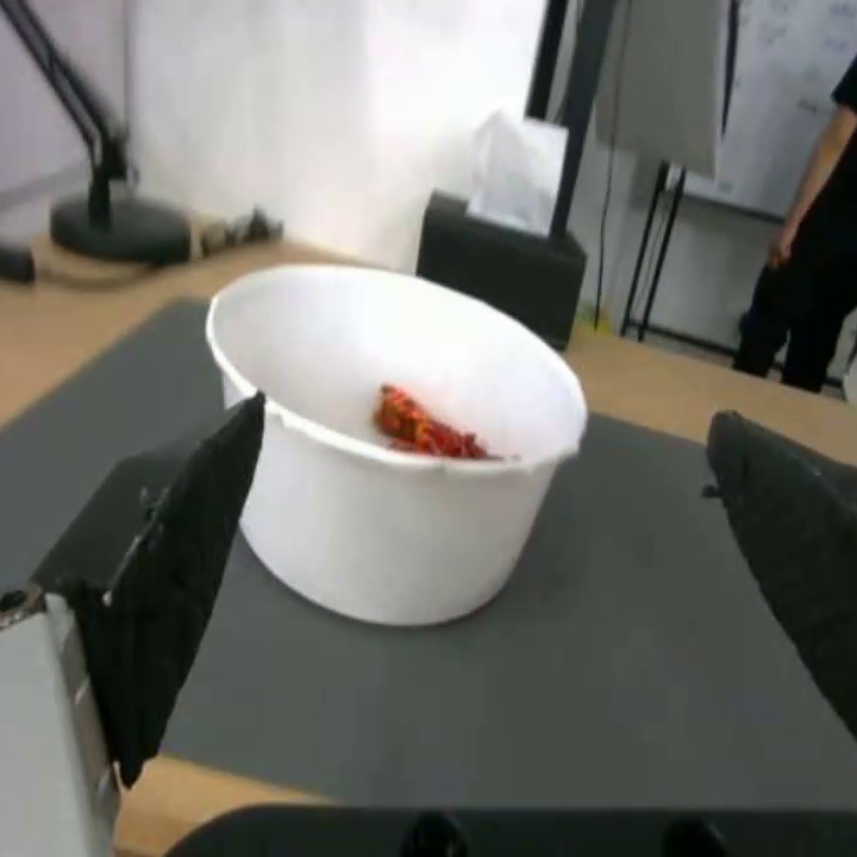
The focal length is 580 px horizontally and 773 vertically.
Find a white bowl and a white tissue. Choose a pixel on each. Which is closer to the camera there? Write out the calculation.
White bowl: at (391, 537), depth ~ 29.4 cm
White tissue: at (518, 150), depth ~ 70.4 cm
Compare the depths: 29.4 < 70.4
Answer: white bowl
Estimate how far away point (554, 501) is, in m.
0.459
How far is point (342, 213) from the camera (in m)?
0.828
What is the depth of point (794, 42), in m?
2.486
